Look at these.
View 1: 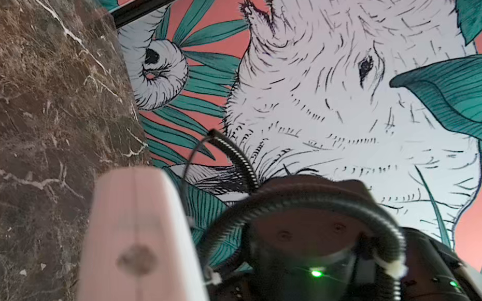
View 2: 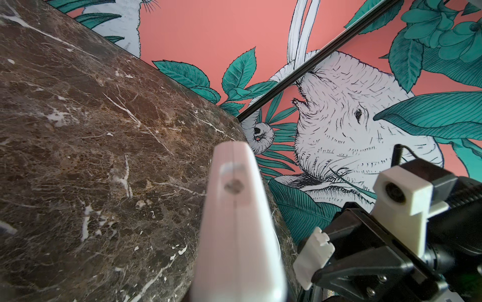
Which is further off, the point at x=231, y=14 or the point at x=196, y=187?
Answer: the point at x=231, y=14
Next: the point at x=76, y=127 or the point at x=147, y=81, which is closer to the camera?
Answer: the point at x=76, y=127
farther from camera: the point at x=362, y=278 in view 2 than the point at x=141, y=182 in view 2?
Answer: no
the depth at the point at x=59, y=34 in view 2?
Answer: approximately 11.9in
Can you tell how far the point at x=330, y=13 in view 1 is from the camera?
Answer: approximately 33.0in
